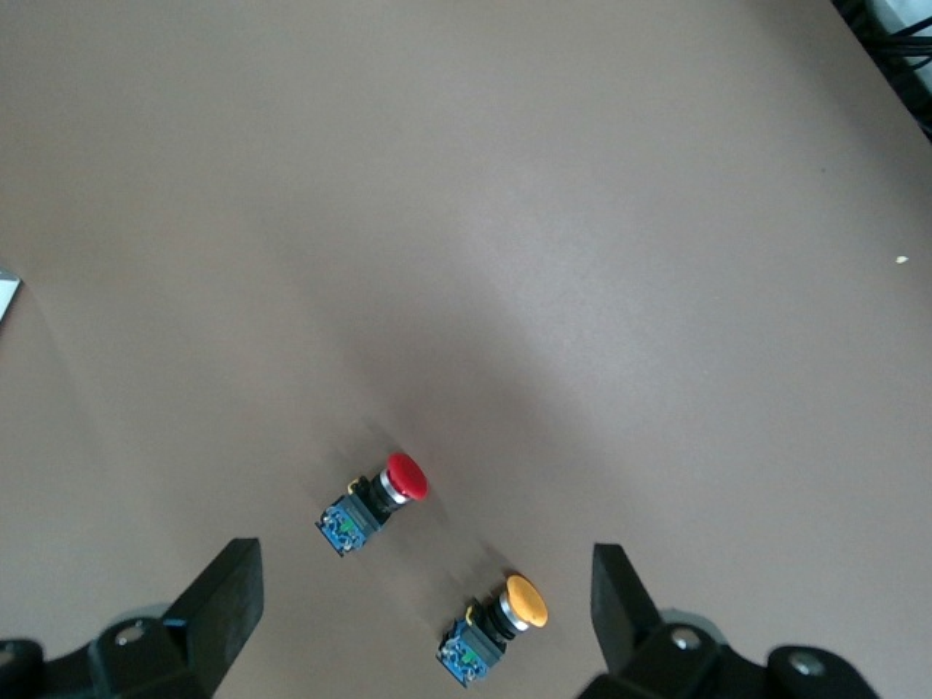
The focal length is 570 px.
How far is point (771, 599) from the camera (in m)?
0.402
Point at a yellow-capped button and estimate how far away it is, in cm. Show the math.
Position in the image: (526, 600)
Opposite edges: (509, 577), (542, 626)
Span in pixels = √((542 - 509)² + (626 - 577)²) = 59 px
Real span ≈ 3.9 cm
Depth = focal length · real span / span in pixels = 570 · 3.9 / 59 = 37.7 cm
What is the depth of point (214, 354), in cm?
43.3
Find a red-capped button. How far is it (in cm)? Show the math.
Position in the image: (405, 474)
Opposite edges: (389, 459), (426, 496)
Span in pixels = √((426 - 389)² + (496 - 459)²) = 52 px
Real span ≈ 3.8 cm
Depth = focal length · real span / span in pixels = 570 · 3.8 / 52 = 41.7 cm
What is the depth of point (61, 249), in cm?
44.0
